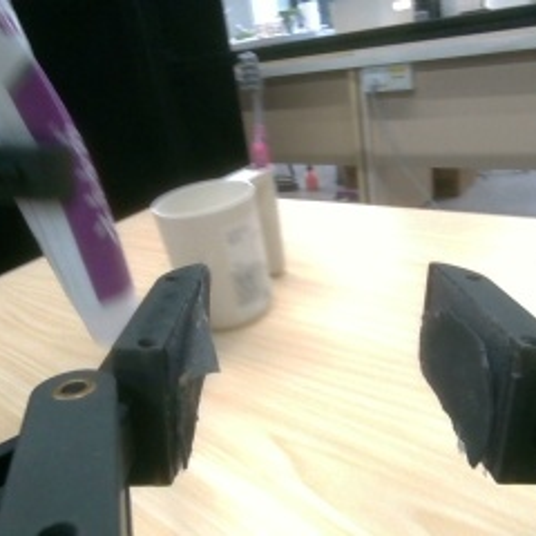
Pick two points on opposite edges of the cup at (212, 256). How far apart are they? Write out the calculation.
Actual span ≈ 11.8 cm
Edges: (199, 182), (225, 327)
Span in the image = √((225 - 199)² + (327 - 182)²) = 147 px
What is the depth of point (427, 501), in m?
0.215
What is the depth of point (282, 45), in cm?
121.5
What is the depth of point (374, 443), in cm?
25.0
